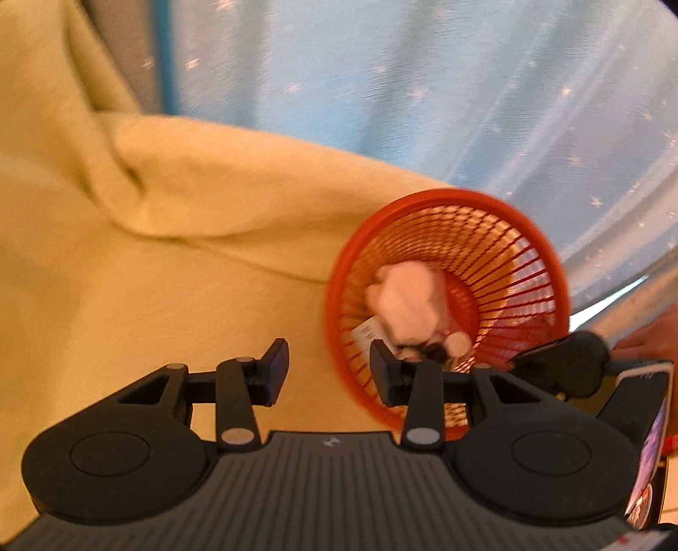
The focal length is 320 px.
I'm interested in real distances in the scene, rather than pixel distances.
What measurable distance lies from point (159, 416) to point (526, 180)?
1.731 ft

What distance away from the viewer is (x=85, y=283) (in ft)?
0.948

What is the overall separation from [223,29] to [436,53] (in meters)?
0.228

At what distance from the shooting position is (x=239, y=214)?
31.2 centimetres

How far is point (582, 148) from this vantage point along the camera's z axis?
1.069ft

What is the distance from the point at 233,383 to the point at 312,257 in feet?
0.953

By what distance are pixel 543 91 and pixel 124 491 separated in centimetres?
47.5

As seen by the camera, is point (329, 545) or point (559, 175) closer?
point (329, 545)

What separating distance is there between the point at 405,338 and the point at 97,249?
1.192ft

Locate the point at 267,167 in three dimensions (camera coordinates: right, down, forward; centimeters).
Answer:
(-6.0, -10.4, 27.1)

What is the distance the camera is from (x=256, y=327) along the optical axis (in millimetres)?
352

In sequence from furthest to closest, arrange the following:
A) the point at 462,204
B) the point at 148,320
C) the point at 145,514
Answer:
the point at 148,320
the point at 462,204
the point at 145,514

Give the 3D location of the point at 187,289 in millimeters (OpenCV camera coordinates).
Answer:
(-175, 11, 347)

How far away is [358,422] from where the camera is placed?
333 mm

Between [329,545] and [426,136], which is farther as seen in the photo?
[426,136]

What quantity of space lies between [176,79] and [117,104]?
7.9 centimetres

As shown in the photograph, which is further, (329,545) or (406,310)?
(406,310)

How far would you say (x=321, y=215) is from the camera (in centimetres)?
30.6

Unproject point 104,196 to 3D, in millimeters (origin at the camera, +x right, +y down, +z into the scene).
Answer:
(-250, -91, 267)

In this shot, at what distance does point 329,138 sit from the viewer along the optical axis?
0.369 metres

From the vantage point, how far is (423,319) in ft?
0.928

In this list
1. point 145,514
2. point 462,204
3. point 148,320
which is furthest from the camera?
point 148,320

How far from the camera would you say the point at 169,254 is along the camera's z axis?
0.357 metres
